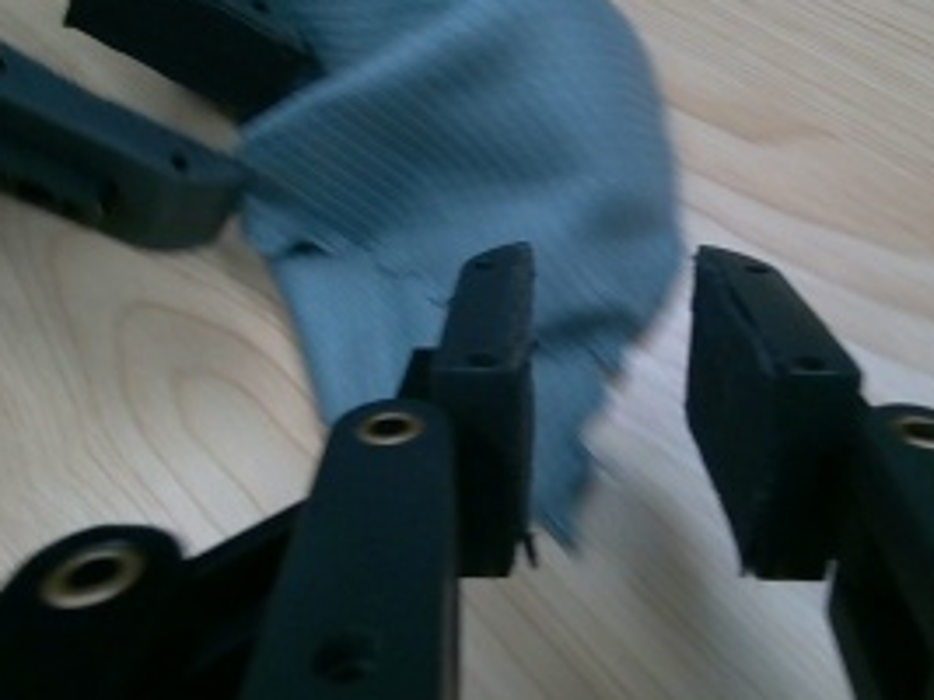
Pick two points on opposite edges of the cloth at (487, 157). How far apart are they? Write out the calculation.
Actual size ≈ 9.0 cm
Edge pixels: (249, 240), (659, 99)
Apparent size = sqrt((659 - 249)^2 + (240 - 99)^2) = 434 px
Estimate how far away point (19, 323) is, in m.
0.151
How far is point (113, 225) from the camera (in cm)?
12.5
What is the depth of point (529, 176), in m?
0.137
